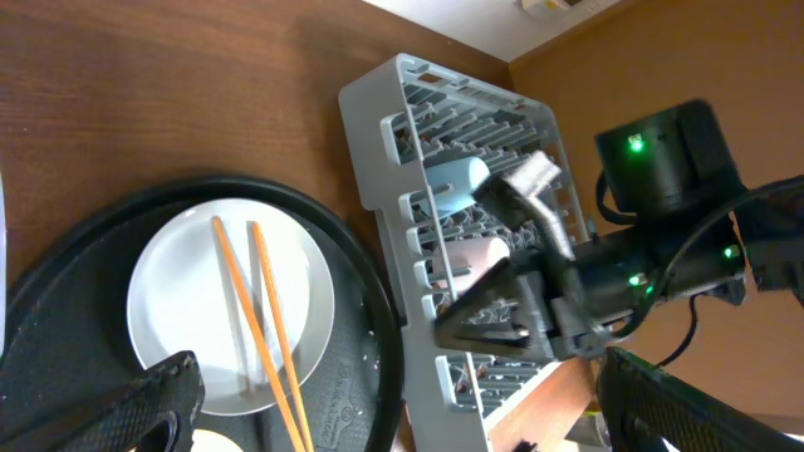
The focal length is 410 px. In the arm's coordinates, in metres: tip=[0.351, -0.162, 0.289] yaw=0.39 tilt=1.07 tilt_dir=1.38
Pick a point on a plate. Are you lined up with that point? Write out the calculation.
Plate: pixel (185, 315)
Spot straight below the gripper: (108, 376)
Error right in the picture ≈ 0.043 m
Error up in the picture ≈ 0.049 m
Picture right, in the arm's axes = (cos(yaw), sin(yaw)) = (cos(0.39), sin(0.39)) = (0.925, 0.380)
Picture up, in the arm's axes = (-sin(yaw), cos(yaw)) = (-0.380, 0.925)
Move = error right × picture right + error up × picture up = 0.043 × (0.925, 0.380) + 0.049 × (-0.380, 0.925) = (0.021, 0.062) m
New position = tip + move = (0.351, -0.162) + (0.021, 0.062) = (0.372, -0.100) m
Distance to move = √(0.021² + 0.062²) = 0.065 m
Lined up (within 0.02 m)? 0.065 ≥ 0.02, so no
